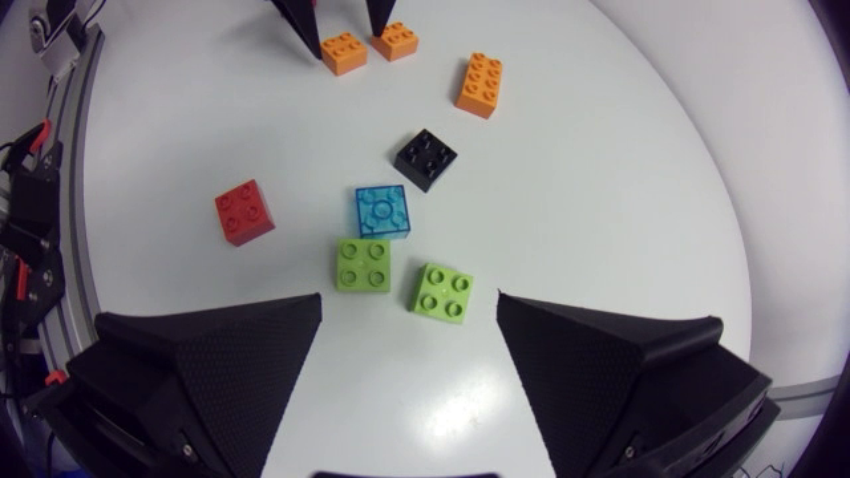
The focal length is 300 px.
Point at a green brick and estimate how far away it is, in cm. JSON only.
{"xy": [361, 252], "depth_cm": 17.5}
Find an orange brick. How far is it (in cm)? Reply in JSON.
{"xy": [482, 80], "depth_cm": 23.7}
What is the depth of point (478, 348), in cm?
19.0
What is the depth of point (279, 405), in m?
0.076
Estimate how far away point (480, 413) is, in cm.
17.6
